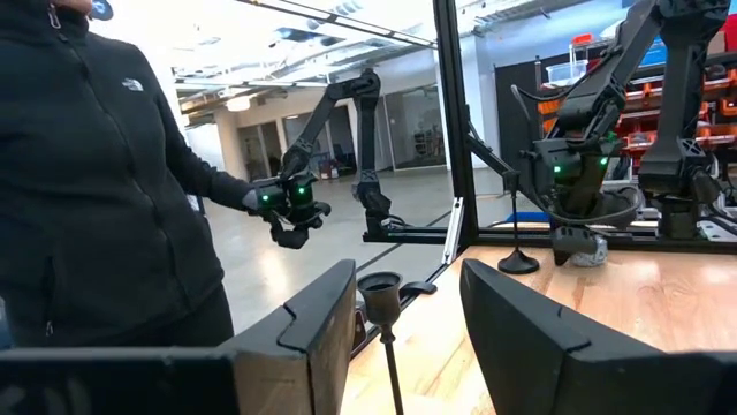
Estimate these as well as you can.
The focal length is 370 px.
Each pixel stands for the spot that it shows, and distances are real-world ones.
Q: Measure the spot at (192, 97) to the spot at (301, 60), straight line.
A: Roughly 1484 mm.
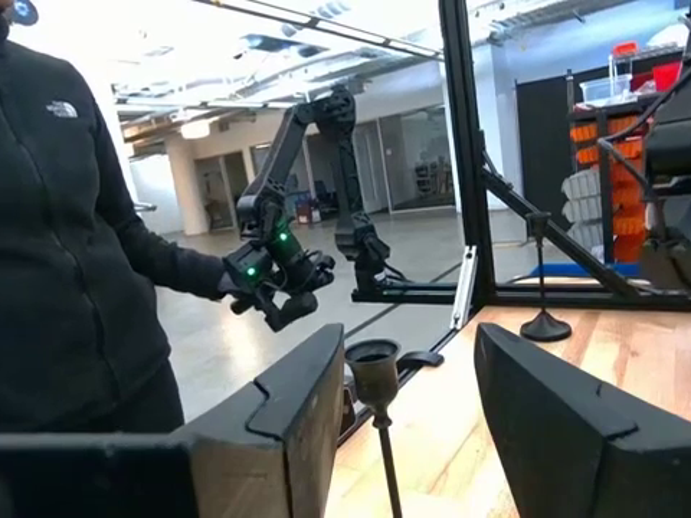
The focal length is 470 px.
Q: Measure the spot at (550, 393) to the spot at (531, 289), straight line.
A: Roughly 768 mm.
